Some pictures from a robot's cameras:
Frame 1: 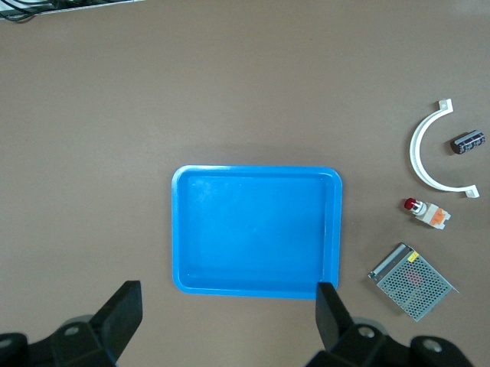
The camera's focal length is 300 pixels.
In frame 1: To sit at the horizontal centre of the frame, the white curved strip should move left.
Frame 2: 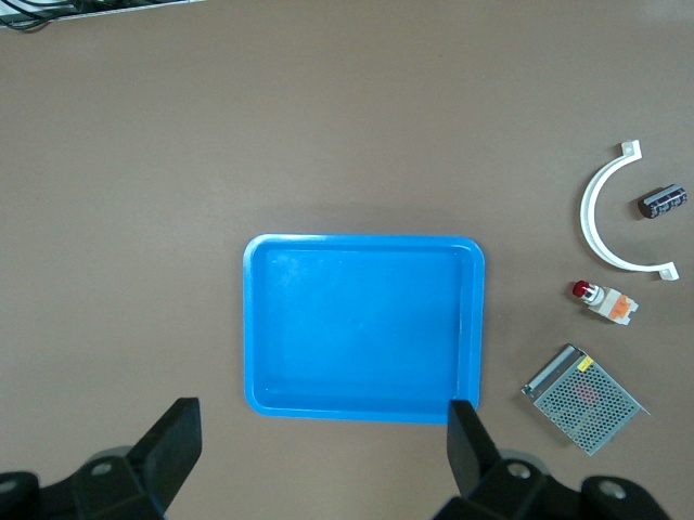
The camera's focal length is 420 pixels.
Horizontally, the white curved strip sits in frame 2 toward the right.
